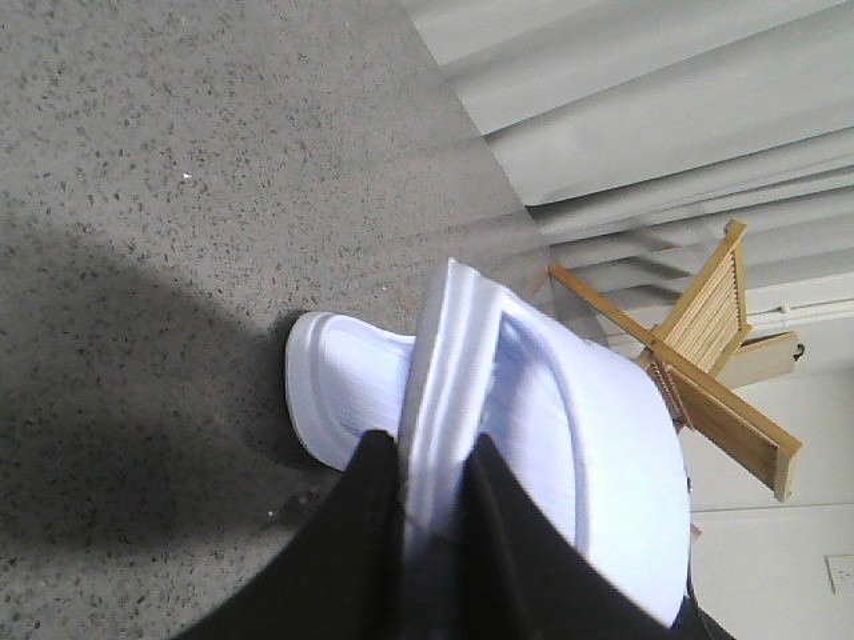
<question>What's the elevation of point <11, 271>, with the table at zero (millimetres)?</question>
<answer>Measured up from the table, point <11, 271> is at 0 mm.</answer>
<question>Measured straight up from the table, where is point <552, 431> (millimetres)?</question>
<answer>Relative to the table, the height of point <552, 431> is 170 mm.</answer>
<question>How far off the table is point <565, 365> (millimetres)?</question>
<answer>Relative to the table, the height of point <565, 365> is 176 mm.</answer>
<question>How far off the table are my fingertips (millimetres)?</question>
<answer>The fingertips are 157 mm off the table.</answer>
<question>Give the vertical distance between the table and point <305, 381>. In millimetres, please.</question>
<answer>Relative to the table, the height of point <305, 381> is 23 mm.</answer>
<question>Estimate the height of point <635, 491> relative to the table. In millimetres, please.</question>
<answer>Point <635, 491> is 186 mm above the table.</answer>
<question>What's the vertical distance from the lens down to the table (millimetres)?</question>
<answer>The lens's height over the table is 207 mm.</answer>
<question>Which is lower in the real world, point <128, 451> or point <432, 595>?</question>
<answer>Of point <128, 451> and point <432, 595>, point <128, 451> is lower.</answer>
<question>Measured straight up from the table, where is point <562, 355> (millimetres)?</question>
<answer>Point <562, 355> is 176 mm above the table.</answer>
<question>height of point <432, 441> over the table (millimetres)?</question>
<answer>Point <432, 441> is 166 mm above the table.</answer>
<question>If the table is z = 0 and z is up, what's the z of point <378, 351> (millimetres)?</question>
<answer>Point <378, 351> is 30 mm above the table.</answer>
